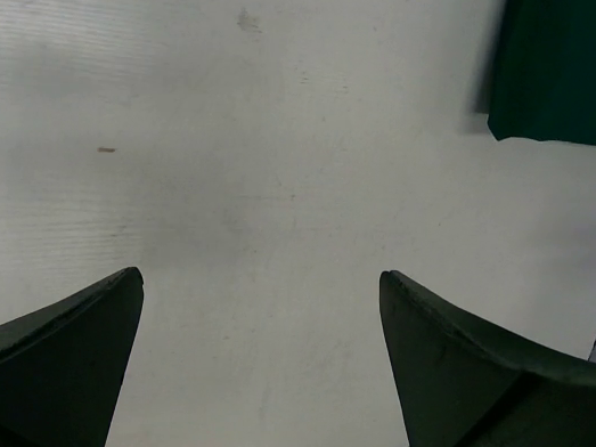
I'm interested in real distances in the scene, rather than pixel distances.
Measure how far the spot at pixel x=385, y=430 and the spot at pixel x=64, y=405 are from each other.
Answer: Straight line: 500 millimetres.
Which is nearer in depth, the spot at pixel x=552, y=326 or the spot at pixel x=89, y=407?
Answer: The nearer one is the spot at pixel x=89, y=407.
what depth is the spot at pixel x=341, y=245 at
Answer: Roughly 403 millimetres.
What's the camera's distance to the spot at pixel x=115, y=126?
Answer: It's about 282 millimetres away.
